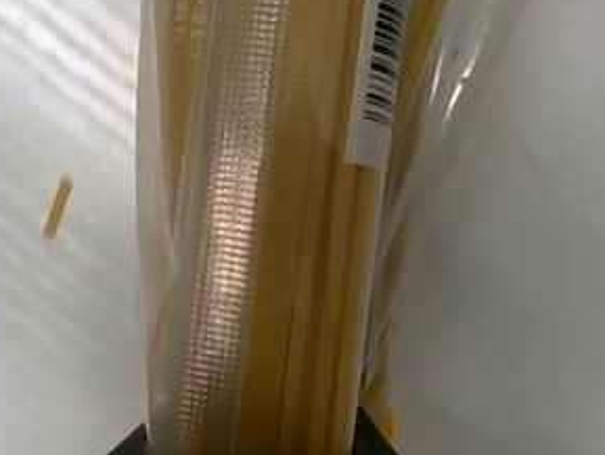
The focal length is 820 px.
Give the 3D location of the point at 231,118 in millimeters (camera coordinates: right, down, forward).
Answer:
(-9, -14, 107)

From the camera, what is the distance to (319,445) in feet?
0.335

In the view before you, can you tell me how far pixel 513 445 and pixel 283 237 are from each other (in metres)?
0.092

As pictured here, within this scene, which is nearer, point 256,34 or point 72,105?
point 256,34

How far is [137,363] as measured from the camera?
0.162 m

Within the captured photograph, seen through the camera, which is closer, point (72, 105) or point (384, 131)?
point (384, 131)

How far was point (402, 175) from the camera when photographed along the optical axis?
16.2 centimetres

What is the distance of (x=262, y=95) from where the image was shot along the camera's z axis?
0.106 metres

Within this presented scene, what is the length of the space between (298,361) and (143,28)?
7.6 centimetres

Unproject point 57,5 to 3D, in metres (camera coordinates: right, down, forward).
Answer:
(-0.045, -0.040, 0.154)

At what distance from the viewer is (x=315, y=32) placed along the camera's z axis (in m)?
0.107

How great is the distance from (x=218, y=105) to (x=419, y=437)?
91 millimetres

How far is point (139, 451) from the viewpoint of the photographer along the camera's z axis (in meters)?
0.112

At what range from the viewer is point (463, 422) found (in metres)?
0.168

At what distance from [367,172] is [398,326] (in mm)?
64

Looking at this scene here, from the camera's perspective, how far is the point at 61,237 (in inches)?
6.25

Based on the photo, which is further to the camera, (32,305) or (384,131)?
(32,305)

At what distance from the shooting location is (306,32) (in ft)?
0.350

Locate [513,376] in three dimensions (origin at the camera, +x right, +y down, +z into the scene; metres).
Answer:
(0.043, 0.031, 0.167)

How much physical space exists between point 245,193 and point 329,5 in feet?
0.085
